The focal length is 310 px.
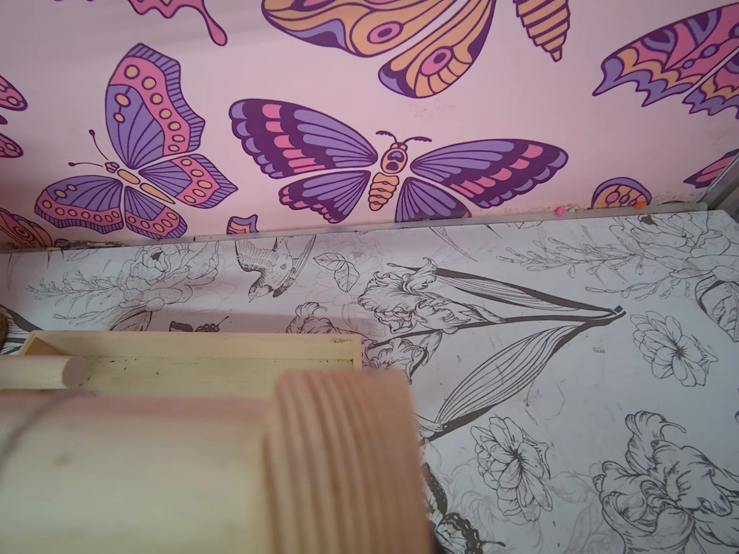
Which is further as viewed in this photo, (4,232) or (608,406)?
(4,232)

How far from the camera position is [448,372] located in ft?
0.970

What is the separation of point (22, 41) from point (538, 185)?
56.4 cm

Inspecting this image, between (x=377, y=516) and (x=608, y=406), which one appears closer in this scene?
(x=377, y=516)

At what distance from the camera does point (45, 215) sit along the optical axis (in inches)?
15.66

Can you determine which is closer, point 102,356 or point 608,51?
point 102,356

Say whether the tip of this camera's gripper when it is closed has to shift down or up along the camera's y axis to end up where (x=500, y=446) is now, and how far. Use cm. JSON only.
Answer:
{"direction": "down", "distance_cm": 7.6}

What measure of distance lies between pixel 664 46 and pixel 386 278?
0.316 metres

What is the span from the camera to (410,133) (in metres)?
0.348

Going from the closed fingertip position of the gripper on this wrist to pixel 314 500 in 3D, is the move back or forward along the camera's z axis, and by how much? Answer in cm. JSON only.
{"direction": "back", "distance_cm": 2.9}

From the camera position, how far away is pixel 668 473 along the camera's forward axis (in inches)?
9.79

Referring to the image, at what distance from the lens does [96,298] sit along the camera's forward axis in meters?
0.356

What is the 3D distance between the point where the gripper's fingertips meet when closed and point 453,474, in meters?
0.193

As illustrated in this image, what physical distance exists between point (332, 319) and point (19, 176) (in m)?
0.440

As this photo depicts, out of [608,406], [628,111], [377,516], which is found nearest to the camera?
[377,516]

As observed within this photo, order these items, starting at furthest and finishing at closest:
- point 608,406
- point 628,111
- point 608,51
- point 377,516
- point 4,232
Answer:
point 4,232, point 628,111, point 608,51, point 608,406, point 377,516

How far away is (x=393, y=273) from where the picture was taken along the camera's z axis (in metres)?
0.363

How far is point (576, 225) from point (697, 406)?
19.2 cm

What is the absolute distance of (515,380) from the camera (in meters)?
0.290

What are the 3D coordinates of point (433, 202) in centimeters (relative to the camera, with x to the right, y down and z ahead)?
(8.2, -9.1, 41.7)

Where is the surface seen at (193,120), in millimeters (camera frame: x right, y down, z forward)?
(-194, -160, 321)

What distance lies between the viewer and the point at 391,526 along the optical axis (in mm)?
65

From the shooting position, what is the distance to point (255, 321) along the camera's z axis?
1.090ft

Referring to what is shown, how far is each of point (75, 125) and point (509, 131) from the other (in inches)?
18.99

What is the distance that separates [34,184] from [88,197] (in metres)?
0.064

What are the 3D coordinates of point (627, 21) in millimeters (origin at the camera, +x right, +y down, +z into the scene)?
(220, -204, 287)

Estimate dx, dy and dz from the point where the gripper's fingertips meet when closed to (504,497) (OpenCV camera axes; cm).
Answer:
(10.6, 10.1, 14.5)
